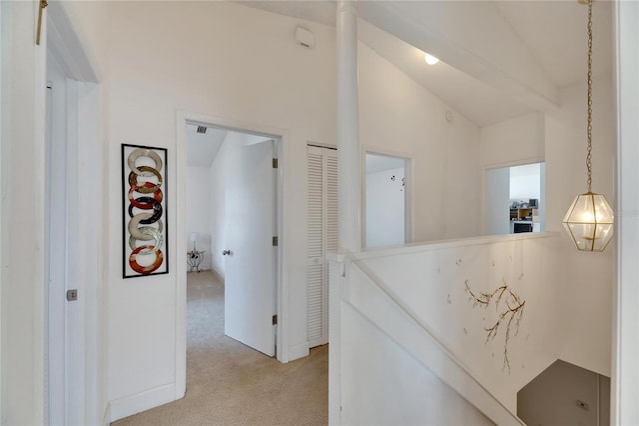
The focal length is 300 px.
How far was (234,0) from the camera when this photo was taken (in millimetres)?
2432

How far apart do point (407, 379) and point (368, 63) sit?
10.0ft

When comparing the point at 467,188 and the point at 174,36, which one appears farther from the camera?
the point at 467,188

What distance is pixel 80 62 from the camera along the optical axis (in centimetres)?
143

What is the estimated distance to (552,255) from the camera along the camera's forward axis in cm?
324

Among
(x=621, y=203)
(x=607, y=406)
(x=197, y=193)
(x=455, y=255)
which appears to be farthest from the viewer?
(x=197, y=193)

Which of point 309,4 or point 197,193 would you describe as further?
point 197,193

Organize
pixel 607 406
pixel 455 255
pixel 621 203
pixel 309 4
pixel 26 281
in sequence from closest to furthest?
1. pixel 621 203
2. pixel 26 281
3. pixel 455 255
4. pixel 309 4
5. pixel 607 406

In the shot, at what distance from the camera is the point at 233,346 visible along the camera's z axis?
3018mm

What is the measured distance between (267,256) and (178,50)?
1.80 meters

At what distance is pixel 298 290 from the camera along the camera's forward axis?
9.21ft

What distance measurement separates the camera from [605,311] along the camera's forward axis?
3131 mm

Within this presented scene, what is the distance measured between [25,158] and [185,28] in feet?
6.48

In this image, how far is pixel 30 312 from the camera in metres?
0.72

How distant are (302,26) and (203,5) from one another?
35.4 inches

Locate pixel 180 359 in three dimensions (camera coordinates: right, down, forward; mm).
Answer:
(-1004, 1055, 2188)

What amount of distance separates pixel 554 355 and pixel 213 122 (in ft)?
13.6

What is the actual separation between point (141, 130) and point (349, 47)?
4.85ft

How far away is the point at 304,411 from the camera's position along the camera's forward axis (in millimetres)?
2074

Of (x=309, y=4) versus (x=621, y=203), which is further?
(x=309, y=4)

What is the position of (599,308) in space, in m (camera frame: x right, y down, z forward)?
(2.92, 0.99, 3.16)

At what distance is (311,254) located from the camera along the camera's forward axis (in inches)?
115

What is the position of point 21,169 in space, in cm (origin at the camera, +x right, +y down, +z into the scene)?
(-68, -10, 69)
